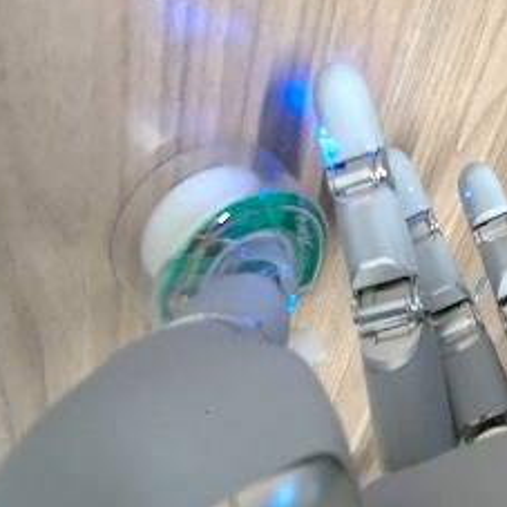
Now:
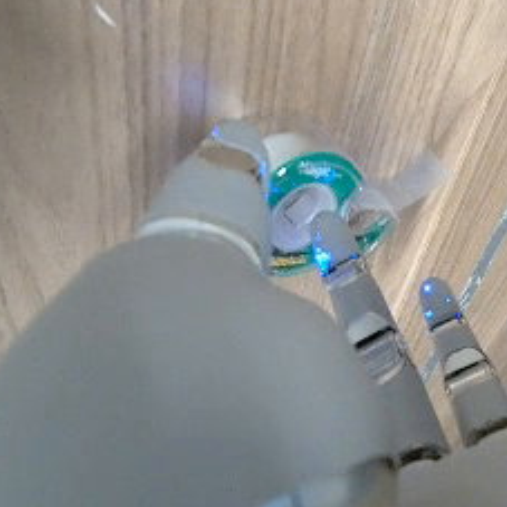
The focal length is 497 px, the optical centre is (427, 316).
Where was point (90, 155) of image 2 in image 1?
[114, 162]
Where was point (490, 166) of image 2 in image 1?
[501, 175]
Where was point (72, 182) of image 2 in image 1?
[89, 196]
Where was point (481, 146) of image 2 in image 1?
[496, 154]
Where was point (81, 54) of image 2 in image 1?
[115, 33]
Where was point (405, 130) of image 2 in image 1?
[434, 136]
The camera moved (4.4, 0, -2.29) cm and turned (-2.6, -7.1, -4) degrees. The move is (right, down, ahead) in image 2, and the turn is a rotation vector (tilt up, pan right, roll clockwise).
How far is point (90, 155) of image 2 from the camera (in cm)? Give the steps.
In image 1: (114, 162)
Lens distortion: small, but non-square pixels can throw off triangulation
Estimated depth ≈ 15.1 cm
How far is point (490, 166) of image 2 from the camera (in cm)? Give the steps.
In image 1: (501, 175)
Lens distortion: small, but non-square pixels can throw off triangulation
Estimated depth ≈ 29.2 cm
